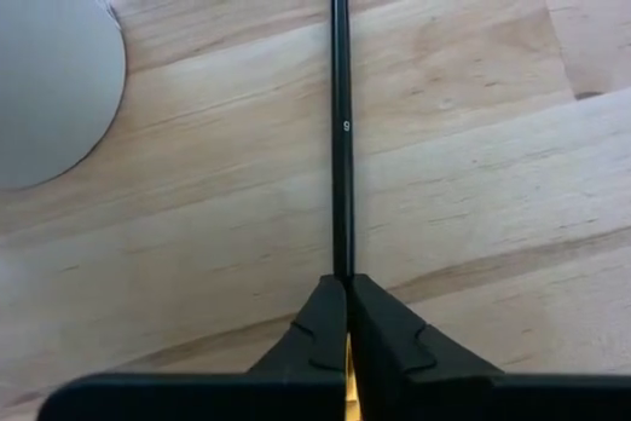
Question: If the hand keeps moving straight where it points, how far until the fingertips are level with the small white cup at (5,84)? Use a full sentence.
Answer: Counting only the direction the gripper points, the small white cup at (5,84) is ahead of the jaw tips by 4.0 cm.

Question: If the hand keeps moving straight where it points, how far until the fingertips are level with the thin dark brush at (340,133)? Use a full sentence.
Answer: Counting only the direction the gripper points, the thin dark brush at (340,133) is ahead of the jaw tips by 2.5 cm.

Question: Verify: TCP axis passes within 2 cm of the thin dark brush at (340,133). (yes/no)
Answer: No.

Question: what's the in-plane offset to the small white cup at (5,84) from the tool tip's line
Use a full sentence.
Answer: Lining the jaws up with the small white cup at (5,84) requires a translation of 11.3 cm to the left and 5.4 cm up.

